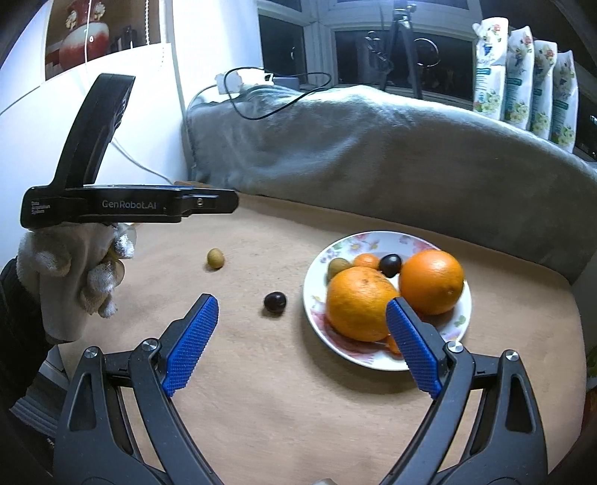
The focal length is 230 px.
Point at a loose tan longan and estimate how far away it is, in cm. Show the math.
Pixel: (215, 258)
Opposite edges: (215, 247), (215, 270)
Size in pixels = 270 - 247 = 23 px
Physical size ≈ 3.1 cm
Distance = focal length × physical size / size in pixels = 230 × 3.1 / 23 = 31.0 cm
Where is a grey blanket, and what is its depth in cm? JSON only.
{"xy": [373, 149], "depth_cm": 26.3}
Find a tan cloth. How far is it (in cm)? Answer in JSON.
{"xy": [299, 410], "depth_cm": 15.1}
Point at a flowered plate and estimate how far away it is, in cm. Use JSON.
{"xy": [312, 284], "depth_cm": 23.4}
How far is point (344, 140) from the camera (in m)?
0.278
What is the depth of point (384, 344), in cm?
17.9
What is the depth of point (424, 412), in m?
0.130
